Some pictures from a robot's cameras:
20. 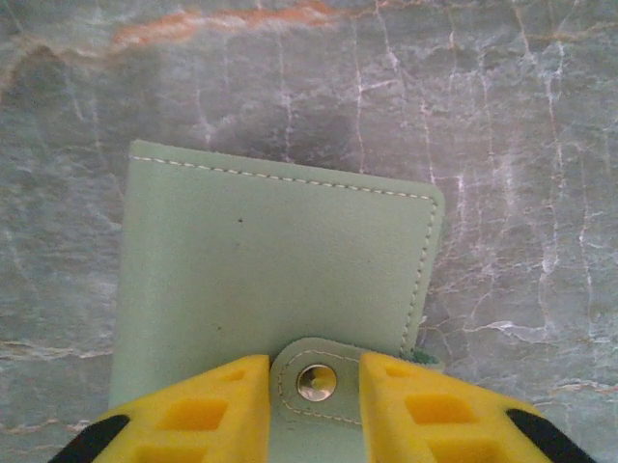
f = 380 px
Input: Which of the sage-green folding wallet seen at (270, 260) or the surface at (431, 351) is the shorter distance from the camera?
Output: the sage-green folding wallet seen at (270, 260)
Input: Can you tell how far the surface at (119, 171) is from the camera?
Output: 9.6 cm
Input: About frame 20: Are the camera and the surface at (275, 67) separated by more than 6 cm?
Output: yep
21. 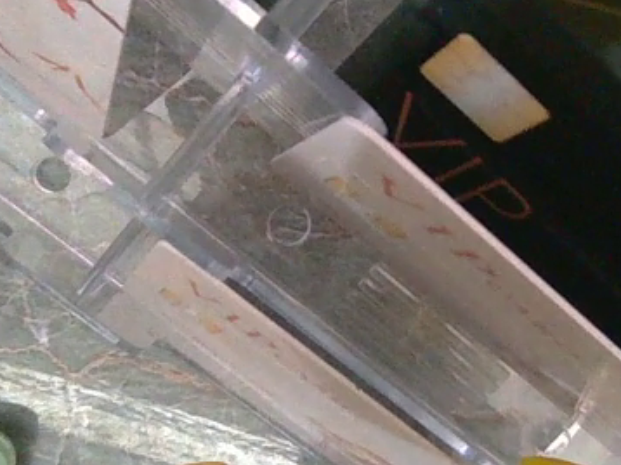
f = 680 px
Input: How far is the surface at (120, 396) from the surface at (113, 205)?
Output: 4.0 cm
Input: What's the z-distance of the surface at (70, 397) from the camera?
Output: 14.2 cm
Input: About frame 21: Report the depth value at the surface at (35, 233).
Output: 13.4 cm
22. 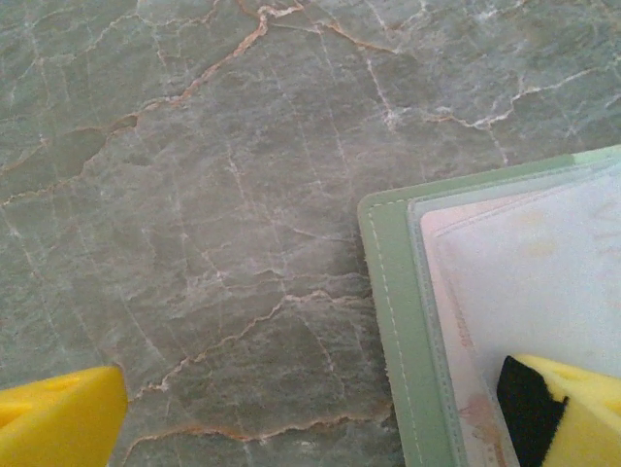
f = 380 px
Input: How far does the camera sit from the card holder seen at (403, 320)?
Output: 10.5 cm
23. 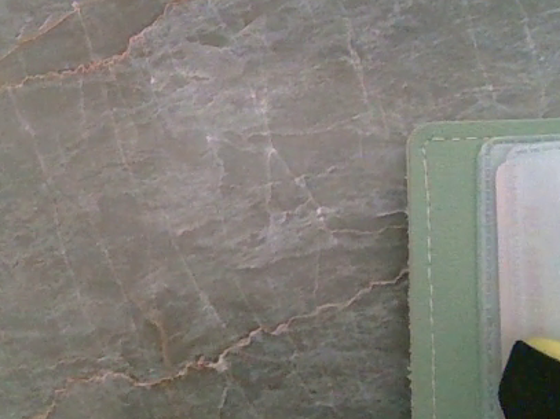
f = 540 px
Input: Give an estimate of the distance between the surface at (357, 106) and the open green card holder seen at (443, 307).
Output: 4.4 cm
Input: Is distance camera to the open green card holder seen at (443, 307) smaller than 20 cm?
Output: yep
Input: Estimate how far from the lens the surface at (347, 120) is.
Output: 11.6 cm
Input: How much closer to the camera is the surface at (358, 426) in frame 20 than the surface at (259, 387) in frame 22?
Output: 2.3 cm
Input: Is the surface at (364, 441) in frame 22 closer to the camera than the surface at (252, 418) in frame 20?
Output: nope
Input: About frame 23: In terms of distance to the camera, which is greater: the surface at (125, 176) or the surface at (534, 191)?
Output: the surface at (125, 176)
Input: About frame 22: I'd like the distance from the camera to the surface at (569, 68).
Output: 10.5 cm
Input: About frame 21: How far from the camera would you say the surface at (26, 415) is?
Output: 14.2 cm
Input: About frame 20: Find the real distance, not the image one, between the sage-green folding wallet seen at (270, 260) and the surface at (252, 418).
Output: 3.2 cm
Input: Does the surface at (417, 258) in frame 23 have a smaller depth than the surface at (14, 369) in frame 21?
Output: yep
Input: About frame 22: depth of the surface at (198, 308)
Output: 12.0 cm
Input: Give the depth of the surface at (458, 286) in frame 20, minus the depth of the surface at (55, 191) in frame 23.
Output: -2.3 cm
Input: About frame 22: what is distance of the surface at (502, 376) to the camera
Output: 9.2 cm
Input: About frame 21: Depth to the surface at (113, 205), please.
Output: 13.3 cm
